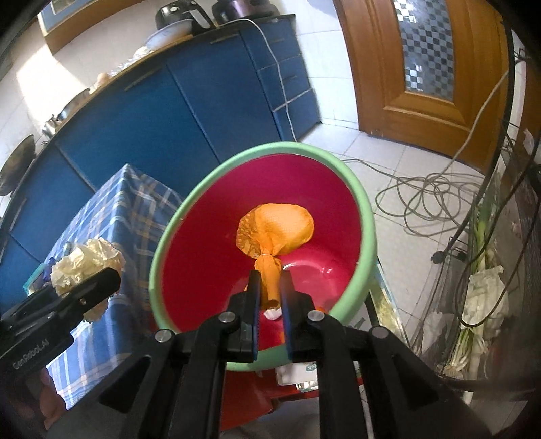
the orange wrapper at x=277, y=230 to the bin at x=280, y=145 dist: 155 mm
the spot at pixel x=232, y=221 to the spot at pixel x=217, y=61 dist: 743 mm
the spot at pixel x=334, y=89 to the spot at pixel x=318, y=100 dist: 151 mm
the spot at pixel x=93, y=236 to the spot at pixel x=172, y=146 dist: 532 mm
the orange wrapper at x=277, y=230 depth (from camera): 120 mm
